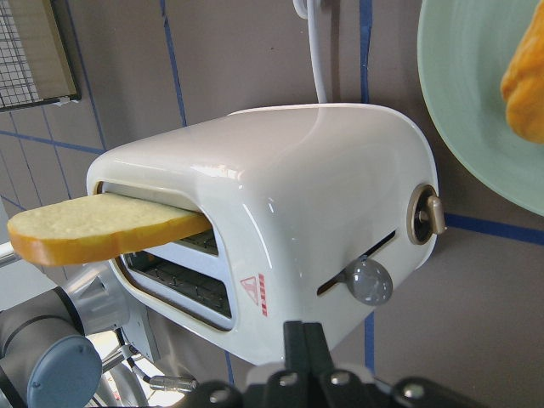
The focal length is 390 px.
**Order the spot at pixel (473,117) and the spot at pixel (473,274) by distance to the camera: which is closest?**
Looks like the spot at pixel (473,117).

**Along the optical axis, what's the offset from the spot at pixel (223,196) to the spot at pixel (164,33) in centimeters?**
Approximately 24.8 centimeters.

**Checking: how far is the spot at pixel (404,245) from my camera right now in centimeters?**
About 24.0 centimeters from the camera.

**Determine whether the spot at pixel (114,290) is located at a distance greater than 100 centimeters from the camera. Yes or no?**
No

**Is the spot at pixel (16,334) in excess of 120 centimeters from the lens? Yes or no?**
No

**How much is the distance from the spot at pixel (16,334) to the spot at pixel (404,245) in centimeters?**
Just about 68.4 centimeters.

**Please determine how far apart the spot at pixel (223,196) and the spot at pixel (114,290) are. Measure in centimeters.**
I'd say 69.4 centimeters.

